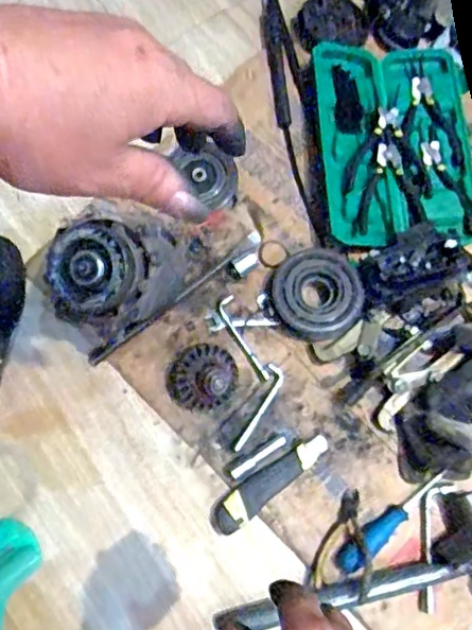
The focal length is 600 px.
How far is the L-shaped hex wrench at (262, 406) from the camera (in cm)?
73.3
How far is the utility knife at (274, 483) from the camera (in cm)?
71.1
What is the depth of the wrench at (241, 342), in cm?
75.7
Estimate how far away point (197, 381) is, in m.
0.686
